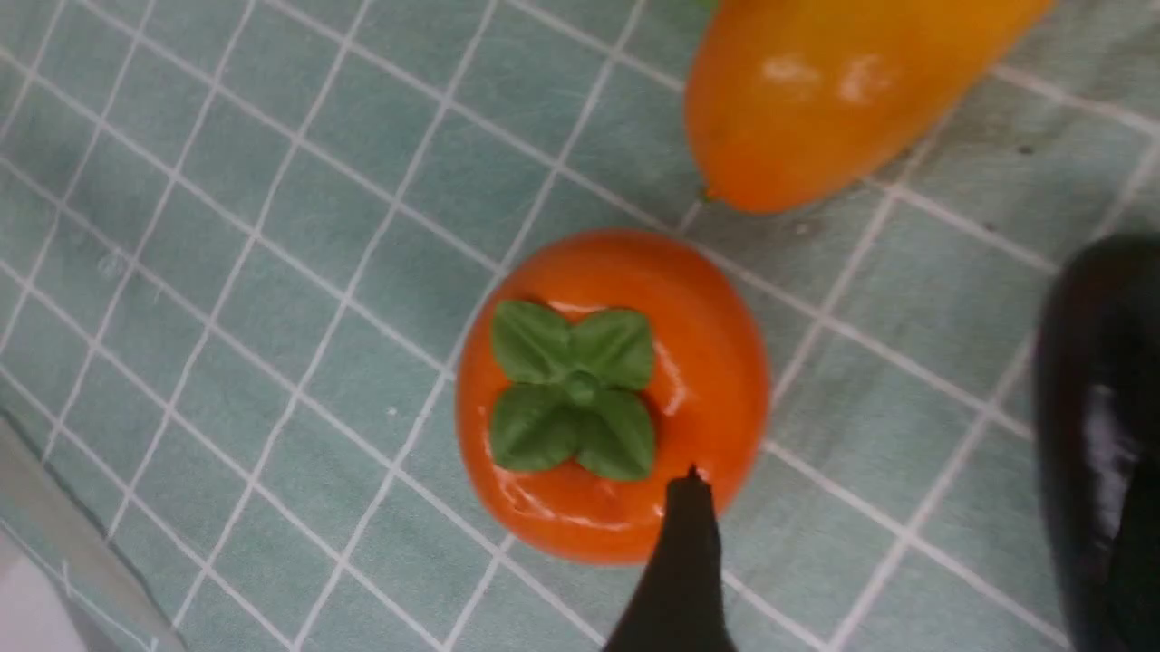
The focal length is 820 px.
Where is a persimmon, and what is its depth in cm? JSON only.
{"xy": [618, 324], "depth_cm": 19.5}
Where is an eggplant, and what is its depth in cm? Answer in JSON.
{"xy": [1097, 347], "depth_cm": 18.2}
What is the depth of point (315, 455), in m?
0.30
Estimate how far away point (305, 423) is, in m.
0.31
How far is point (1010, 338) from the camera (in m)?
0.22
